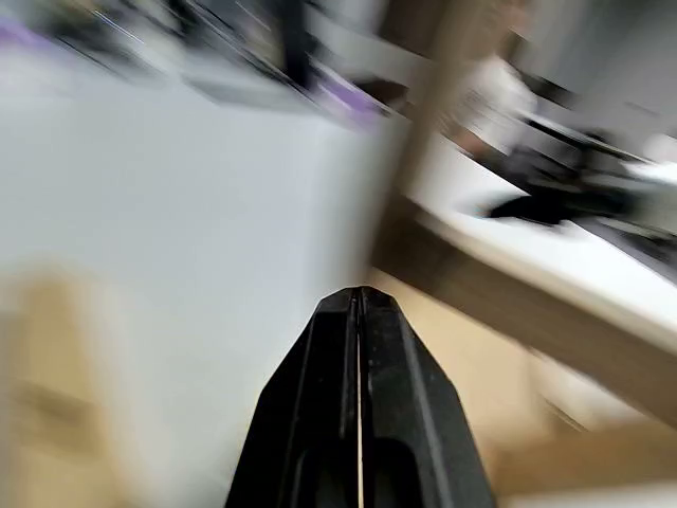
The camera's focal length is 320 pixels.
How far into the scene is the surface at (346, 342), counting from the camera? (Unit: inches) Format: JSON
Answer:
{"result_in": 2.7}
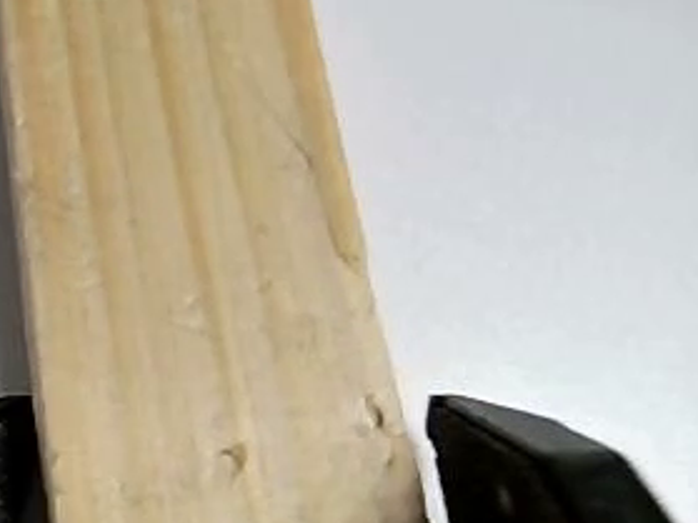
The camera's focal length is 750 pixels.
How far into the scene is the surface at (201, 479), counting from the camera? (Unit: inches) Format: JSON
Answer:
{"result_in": 3.2}
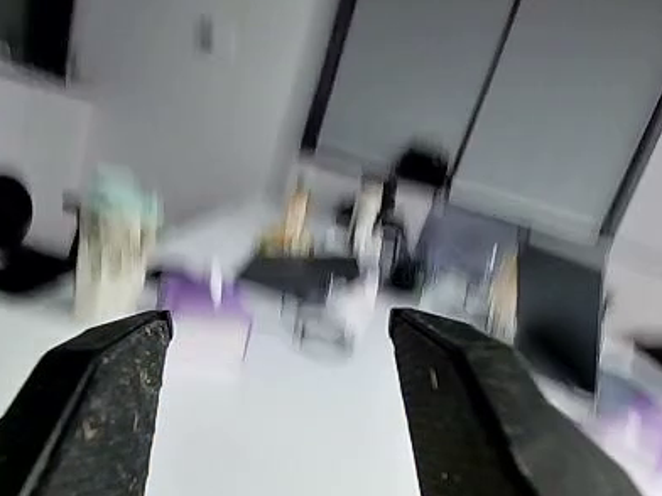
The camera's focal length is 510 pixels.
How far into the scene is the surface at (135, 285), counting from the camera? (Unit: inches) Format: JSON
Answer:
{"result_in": 21.9}
